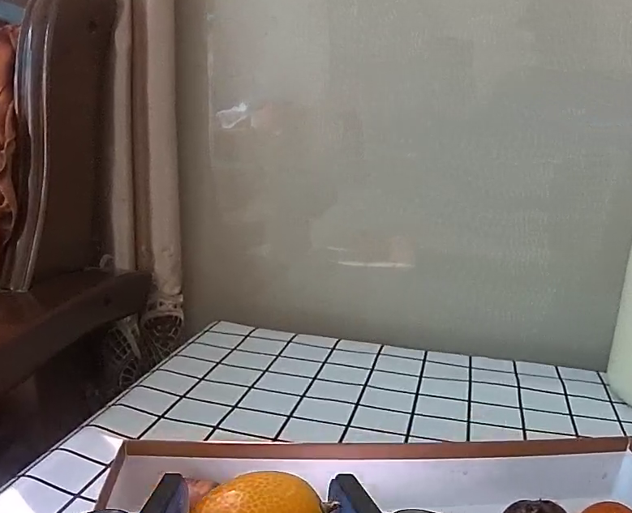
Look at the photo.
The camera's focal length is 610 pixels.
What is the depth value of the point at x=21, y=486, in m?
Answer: The estimated depth of the point at x=21, y=486 from the camera is 0.335 metres.
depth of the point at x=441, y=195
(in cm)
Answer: Relative to the camera, the point at x=441, y=195 sits at a depth of 63.2 centimetres.
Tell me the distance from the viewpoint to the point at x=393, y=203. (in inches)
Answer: The camera sees the point at x=393, y=203 at a depth of 25.4 inches.
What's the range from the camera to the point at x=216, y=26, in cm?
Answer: Looking through the camera, the point at x=216, y=26 is about 65.7 centimetres away.
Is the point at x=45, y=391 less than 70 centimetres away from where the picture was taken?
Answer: yes
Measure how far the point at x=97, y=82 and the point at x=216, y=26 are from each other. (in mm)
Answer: The 3D distance between the point at x=97, y=82 and the point at x=216, y=26 comes to 149 millimetres.
